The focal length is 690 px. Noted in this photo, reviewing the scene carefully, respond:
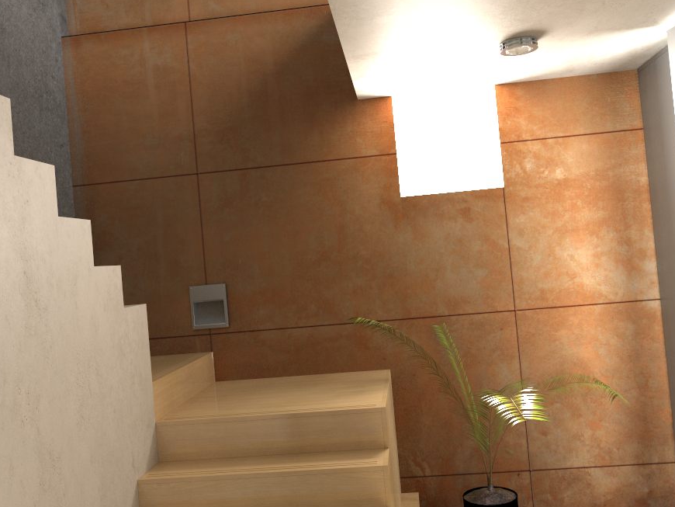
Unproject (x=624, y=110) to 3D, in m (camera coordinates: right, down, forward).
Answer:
(1.64, -0.82, 3.91)

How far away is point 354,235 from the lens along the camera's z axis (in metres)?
4.06

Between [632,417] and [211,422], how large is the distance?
238 centimetres

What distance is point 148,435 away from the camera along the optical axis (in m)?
3.06

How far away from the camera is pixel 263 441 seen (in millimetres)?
3101

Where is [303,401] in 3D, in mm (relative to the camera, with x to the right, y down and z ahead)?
(-163, 711, 3337)

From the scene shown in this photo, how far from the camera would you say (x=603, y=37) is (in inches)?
127

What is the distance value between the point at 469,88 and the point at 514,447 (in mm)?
2097

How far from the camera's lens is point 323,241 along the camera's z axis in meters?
4.08

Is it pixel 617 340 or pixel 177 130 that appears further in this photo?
pixel 177 130

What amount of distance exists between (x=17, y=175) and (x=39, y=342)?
0.54 metres

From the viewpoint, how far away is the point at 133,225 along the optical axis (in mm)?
4196

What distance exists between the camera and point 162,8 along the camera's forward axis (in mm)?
4286

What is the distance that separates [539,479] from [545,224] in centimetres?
146

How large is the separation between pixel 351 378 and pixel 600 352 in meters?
1.43

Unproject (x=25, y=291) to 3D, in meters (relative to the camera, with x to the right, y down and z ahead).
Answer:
(-0.98, 0.12, 2.17)

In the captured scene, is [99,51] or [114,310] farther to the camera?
[99,51]

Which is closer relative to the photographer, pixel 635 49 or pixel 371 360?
pixel 635 49

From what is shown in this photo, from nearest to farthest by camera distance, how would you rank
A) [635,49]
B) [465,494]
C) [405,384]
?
[635,49]
[465,494]
[405,384]

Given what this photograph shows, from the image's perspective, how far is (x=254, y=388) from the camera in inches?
149

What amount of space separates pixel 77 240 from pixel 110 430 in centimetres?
75

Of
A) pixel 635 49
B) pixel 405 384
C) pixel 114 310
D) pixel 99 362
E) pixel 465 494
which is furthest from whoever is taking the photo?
pixel 405 384

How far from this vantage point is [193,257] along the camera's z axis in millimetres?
4160
